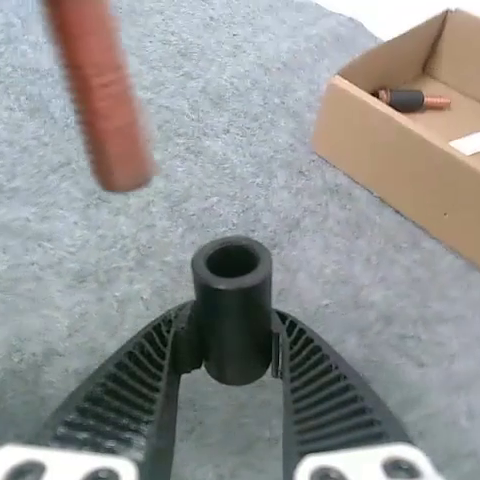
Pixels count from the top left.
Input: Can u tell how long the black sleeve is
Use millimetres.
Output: approx. 44 mm
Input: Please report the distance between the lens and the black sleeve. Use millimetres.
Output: approx. 109 mm
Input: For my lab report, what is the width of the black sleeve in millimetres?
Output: approx. 19 mm
